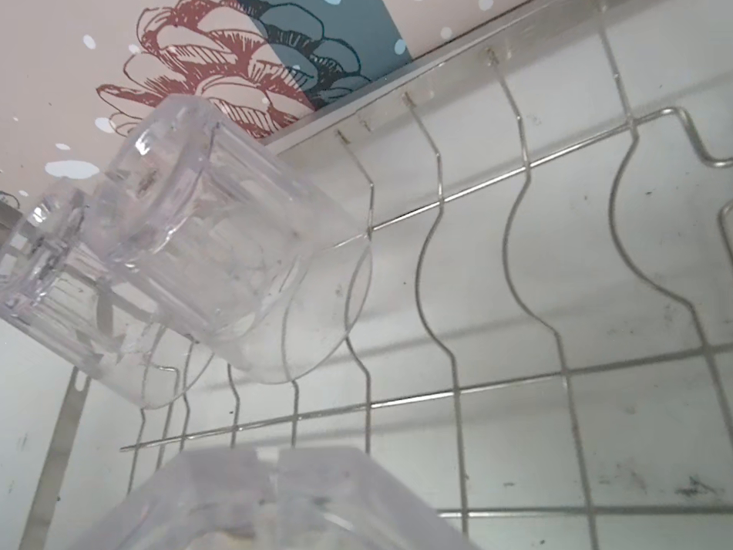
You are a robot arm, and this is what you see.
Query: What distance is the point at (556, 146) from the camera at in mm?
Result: Somewhere near 267mm.
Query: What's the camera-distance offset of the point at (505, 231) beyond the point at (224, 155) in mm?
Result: About 86mm.
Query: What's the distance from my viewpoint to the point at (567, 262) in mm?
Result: I'd estimate 236mm.
